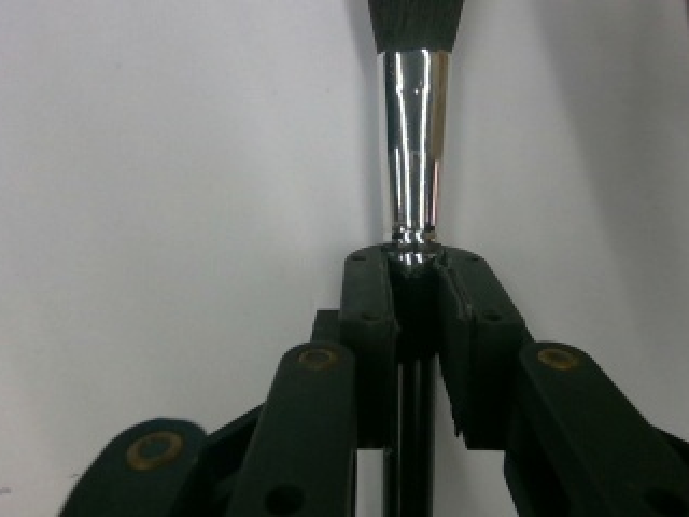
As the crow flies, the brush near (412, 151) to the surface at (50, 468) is 11.6 cm.
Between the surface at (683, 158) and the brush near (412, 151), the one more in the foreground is the brush near (412, 151).
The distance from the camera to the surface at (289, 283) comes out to 11.1 cm.
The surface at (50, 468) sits 11.9 cm from the camera.
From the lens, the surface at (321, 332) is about 7.9 cm away.
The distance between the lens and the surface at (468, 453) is 10.8 cm.
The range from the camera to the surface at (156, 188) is 11.0 cm.
